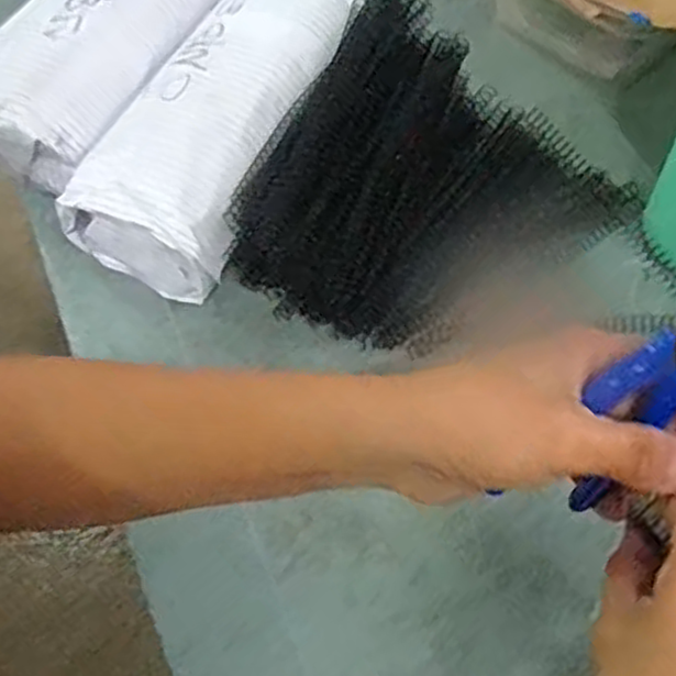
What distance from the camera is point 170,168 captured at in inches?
19.45

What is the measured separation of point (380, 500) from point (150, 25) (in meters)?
0.360

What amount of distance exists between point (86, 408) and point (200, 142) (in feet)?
0.744

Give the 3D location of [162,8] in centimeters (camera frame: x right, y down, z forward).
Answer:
(-12.3, -23.2, 57.2)

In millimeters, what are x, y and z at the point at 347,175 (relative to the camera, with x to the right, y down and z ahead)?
(6, -103, 510)

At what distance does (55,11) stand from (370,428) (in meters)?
0.416

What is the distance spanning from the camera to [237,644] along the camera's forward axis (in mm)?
435

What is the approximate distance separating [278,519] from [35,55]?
13.49 inches

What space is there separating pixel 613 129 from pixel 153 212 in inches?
14.53

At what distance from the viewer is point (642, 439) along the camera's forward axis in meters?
0.273

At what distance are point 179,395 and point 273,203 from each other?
0.688 feet

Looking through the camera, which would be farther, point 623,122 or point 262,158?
point 623,122

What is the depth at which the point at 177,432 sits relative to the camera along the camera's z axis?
32.9 centimetres

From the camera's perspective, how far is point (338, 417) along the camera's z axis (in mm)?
300

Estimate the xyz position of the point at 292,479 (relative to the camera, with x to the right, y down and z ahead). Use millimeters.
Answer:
(-18, 55, 319)

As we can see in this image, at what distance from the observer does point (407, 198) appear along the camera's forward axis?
20.75 inches

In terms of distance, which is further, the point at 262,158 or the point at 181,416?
the point at 262,158

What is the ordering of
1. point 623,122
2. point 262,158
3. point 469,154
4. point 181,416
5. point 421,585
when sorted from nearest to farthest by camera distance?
point 181,416, point 421,585, point 262,158, point 469,154, point 623,122

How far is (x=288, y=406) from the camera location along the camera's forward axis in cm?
30.9

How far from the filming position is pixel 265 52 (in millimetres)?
538

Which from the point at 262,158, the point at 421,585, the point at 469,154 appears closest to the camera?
the point at 421,585

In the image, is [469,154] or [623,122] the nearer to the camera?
[469,154]

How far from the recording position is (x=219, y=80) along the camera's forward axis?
523 mm
